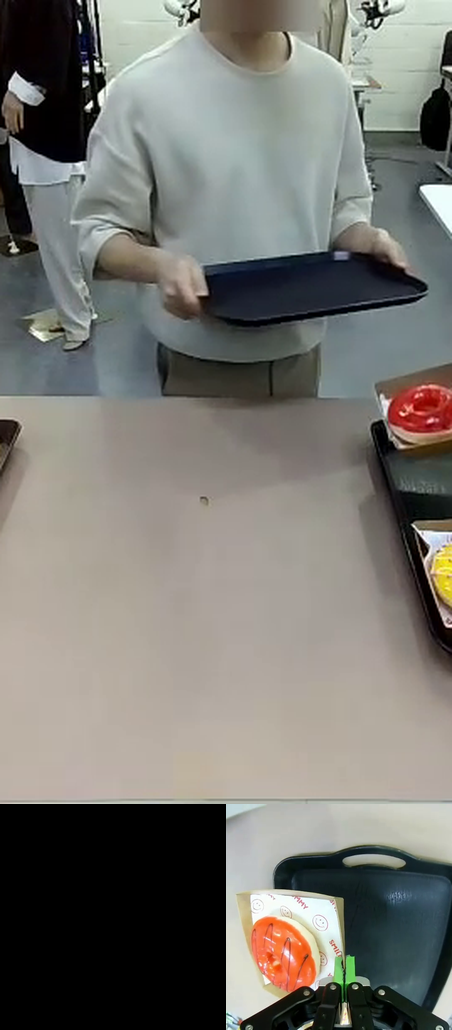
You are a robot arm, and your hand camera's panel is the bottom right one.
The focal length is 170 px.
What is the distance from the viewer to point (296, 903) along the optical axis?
151 millimetres

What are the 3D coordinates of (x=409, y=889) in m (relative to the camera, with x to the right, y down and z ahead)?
(0.102, -0.041, 0.230)

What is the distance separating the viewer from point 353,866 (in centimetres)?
23.3

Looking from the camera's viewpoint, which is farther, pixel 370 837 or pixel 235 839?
pixel 235 839

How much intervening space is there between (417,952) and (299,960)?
199mm

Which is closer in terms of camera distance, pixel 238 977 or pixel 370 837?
pixel 370 837

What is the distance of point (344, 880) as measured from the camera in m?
0.243

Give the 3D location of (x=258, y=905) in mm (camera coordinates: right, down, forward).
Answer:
(-86, -12, 169)

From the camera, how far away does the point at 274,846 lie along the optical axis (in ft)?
0.799

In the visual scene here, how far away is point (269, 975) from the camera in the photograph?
0.165 metres

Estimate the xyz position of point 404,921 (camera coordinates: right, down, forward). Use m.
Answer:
(0.099, 0.006, 0.245)

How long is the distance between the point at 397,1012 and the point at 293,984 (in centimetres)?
11.2

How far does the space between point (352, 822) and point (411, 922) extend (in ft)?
0.554

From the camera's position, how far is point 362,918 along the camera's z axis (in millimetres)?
256

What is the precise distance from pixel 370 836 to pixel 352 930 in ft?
0.468

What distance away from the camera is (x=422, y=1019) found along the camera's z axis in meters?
0.068

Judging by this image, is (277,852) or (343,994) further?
(277,852)

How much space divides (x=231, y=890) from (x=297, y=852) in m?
0.156

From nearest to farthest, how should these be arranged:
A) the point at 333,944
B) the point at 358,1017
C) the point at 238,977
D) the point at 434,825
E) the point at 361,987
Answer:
the point at 358,1017
the point at 361,987
the point at 333,944
the point at 434,825
the point at 238,977

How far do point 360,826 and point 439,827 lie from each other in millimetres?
115

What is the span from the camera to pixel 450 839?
19.4 cm

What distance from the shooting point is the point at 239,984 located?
1.246 feet

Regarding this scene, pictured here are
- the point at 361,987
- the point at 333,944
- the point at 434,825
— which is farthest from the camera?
the point at 434,825
